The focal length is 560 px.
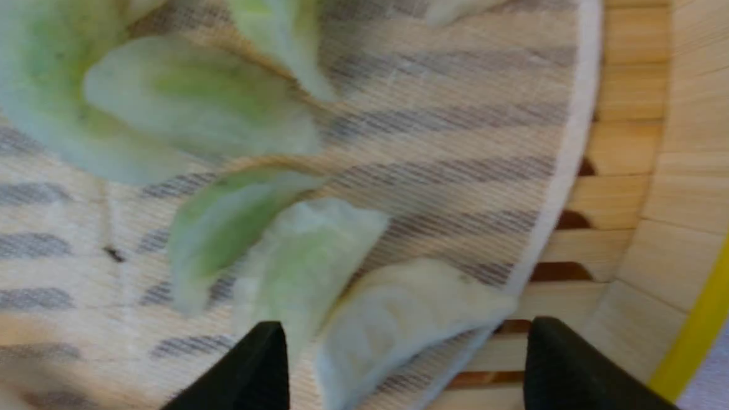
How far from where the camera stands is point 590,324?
149 mm

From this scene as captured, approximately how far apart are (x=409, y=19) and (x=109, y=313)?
0.107 metres

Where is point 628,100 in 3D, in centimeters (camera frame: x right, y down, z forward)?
(6.7, -2.7, 14.3)

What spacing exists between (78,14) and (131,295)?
0.069 metres

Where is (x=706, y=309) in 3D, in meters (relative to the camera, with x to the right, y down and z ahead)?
(0.070, 0.021, 0.114)

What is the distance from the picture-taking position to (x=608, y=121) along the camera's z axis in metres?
0.144

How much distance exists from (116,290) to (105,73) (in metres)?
0.057

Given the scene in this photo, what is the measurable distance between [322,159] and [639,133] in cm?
8.1

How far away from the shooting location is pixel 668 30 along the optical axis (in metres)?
0.140

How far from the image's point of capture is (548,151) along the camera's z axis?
14.3cm

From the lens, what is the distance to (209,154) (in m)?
0.136

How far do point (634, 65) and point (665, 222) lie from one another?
4.0 cm

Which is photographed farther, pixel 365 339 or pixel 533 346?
pixel 365 339

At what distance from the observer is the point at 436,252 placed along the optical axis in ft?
0.484

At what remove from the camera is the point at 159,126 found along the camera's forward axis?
12.7 cm

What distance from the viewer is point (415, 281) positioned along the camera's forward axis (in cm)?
14.6

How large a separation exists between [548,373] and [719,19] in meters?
0.092

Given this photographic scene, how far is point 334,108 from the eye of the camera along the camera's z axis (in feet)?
0.464

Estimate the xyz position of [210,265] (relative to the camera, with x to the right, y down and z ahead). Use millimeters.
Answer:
(-37, 15, 137)

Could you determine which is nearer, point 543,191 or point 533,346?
point 533,346
